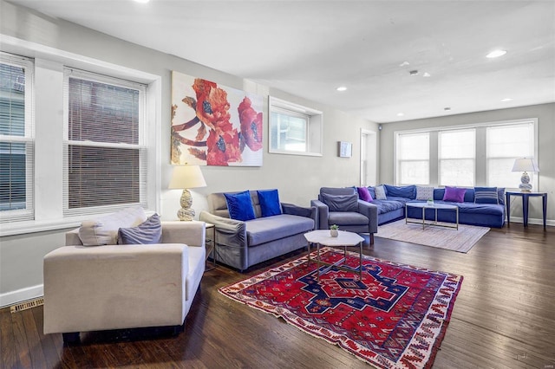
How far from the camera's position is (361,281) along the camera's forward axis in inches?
109

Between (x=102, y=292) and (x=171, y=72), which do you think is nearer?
(x=102, y=292)

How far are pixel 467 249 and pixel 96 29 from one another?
17.8 feet

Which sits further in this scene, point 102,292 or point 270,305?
point 270,305

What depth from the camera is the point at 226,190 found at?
3.98 meters

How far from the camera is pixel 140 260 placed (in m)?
1.80

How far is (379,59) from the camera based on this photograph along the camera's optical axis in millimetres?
3418

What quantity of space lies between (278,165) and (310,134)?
138cm

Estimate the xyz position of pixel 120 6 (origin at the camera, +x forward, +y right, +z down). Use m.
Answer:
(2.35, -1.37, -1.56)

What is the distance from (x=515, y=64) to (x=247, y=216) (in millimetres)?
4136

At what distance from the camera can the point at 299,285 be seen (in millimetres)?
2689

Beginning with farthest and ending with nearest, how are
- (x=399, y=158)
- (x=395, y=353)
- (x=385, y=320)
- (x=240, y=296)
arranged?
(x=399, y=158)
(x=240, y=296)
(x=385, y=320)
(x=395, y=353)

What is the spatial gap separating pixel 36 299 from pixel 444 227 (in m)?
6.32

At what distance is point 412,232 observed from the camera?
4996 mm

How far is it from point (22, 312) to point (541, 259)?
564 centimetres

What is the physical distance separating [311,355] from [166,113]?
9.78 ft

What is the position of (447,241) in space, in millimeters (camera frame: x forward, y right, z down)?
(4367, 2771, 929)

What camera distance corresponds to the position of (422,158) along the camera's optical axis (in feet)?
23.9

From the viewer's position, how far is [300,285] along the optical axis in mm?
2689

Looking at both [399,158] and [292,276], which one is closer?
[292,276]

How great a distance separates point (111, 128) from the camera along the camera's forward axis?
3045mm

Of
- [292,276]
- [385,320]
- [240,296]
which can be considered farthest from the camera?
[292,276]

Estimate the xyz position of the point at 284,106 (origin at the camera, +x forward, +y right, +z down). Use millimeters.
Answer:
(4957, 121, -1440)
